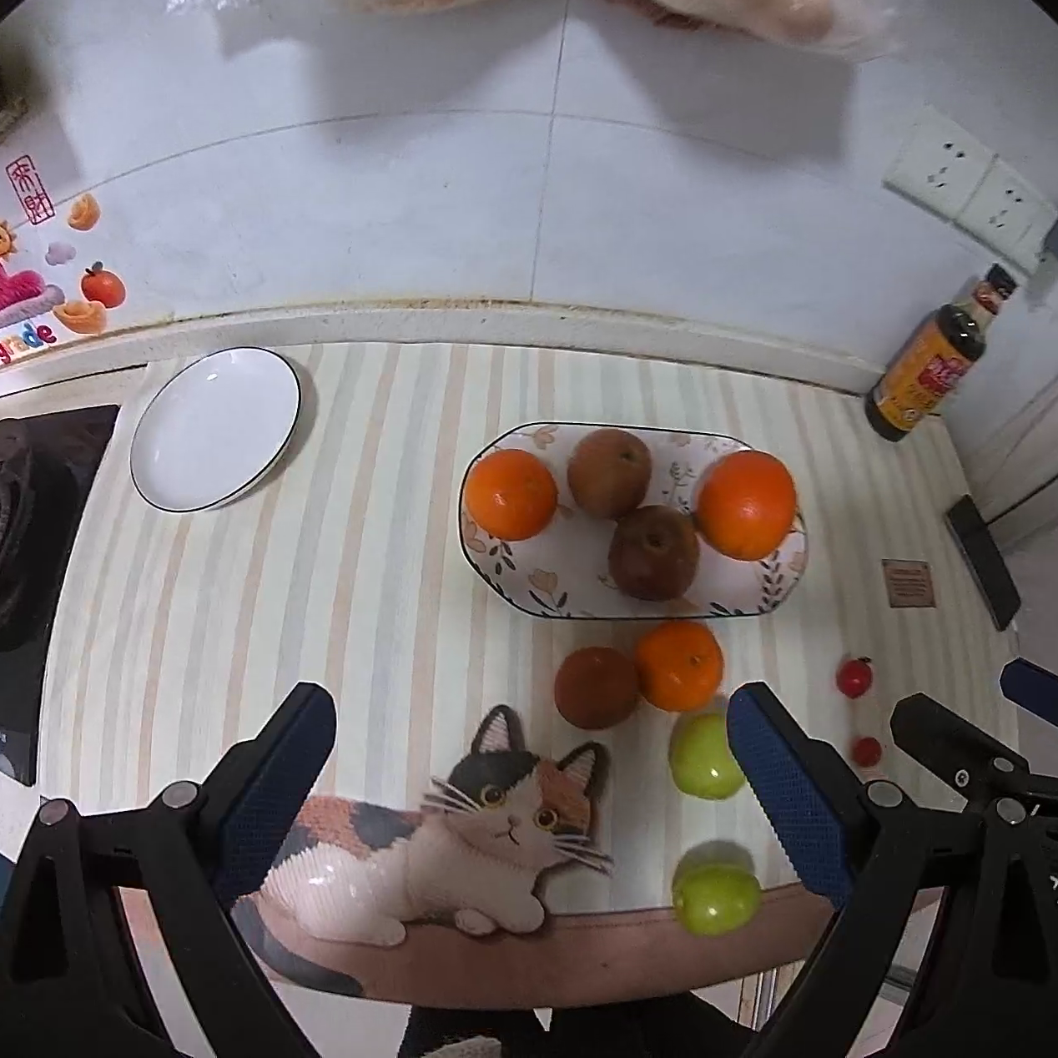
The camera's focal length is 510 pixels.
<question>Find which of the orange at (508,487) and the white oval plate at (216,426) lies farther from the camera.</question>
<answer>The white oval plate.</answer>
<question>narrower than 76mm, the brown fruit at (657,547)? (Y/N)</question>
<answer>Y.</answer>
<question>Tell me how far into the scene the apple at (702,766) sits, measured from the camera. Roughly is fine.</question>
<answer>Around 284mm.</answer>
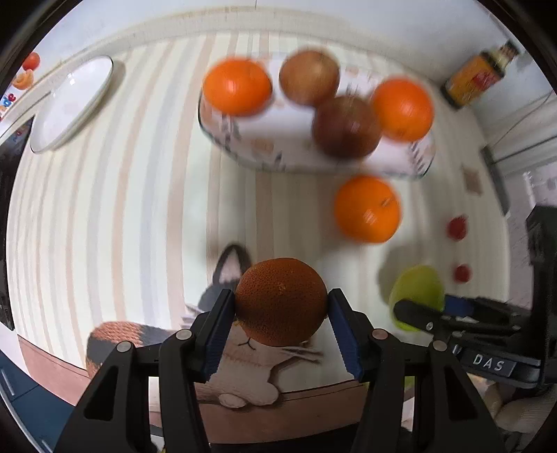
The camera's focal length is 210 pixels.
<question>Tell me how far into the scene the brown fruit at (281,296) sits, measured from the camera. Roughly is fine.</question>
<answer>Around 96mm.</answer>
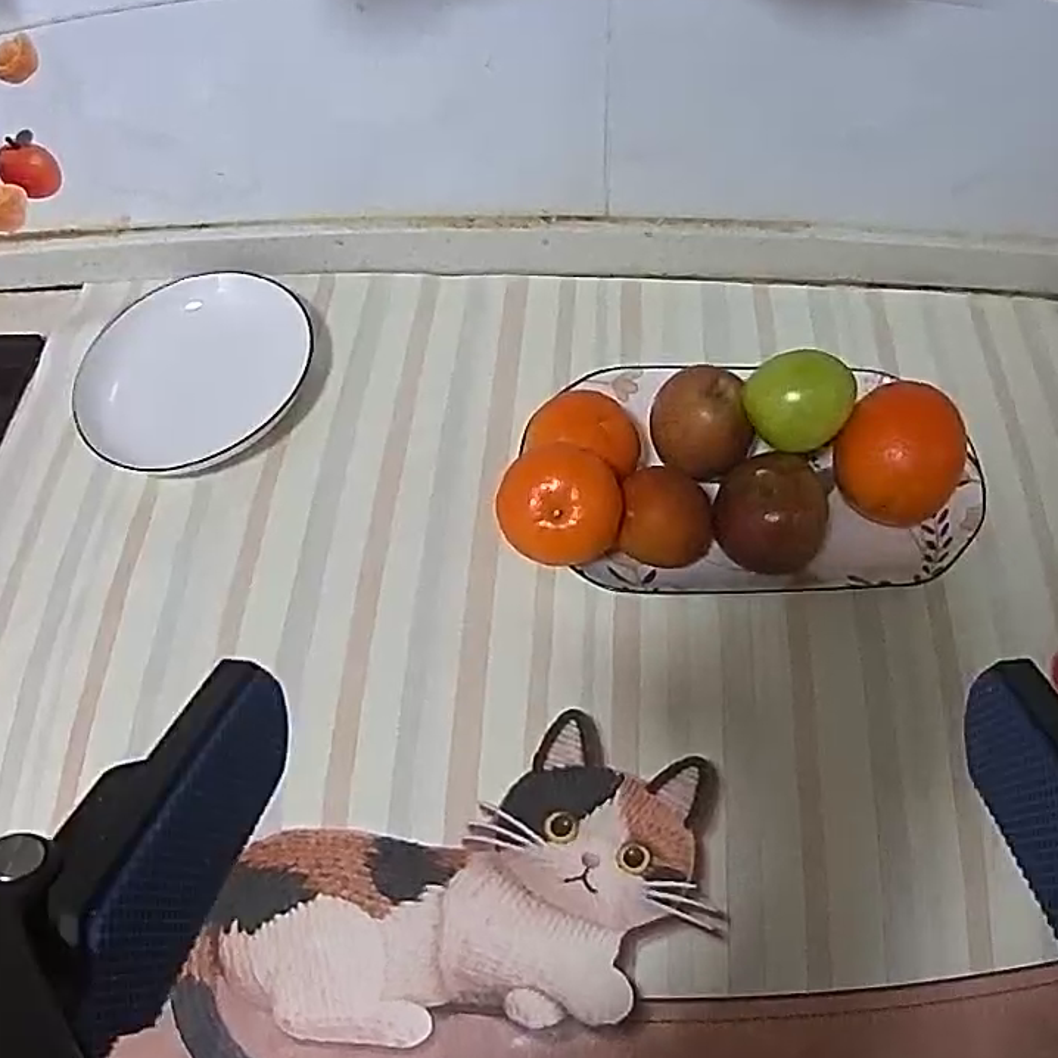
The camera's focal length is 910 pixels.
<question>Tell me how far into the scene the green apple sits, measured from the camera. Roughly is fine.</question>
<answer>Around 468mm.</answer>
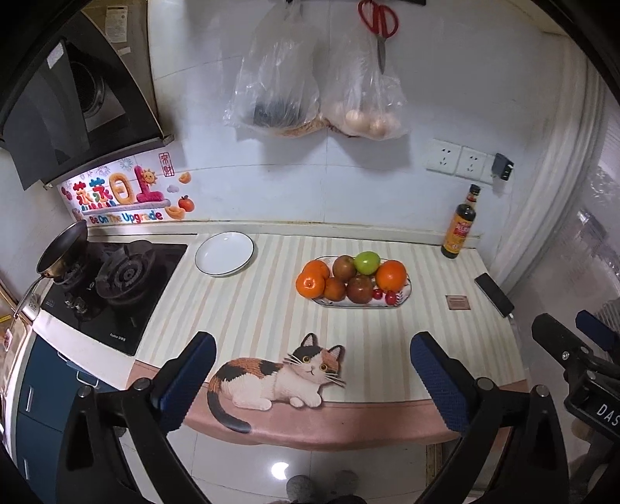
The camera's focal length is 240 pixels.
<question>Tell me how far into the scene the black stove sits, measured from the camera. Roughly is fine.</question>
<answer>Around 511mm.</answer>
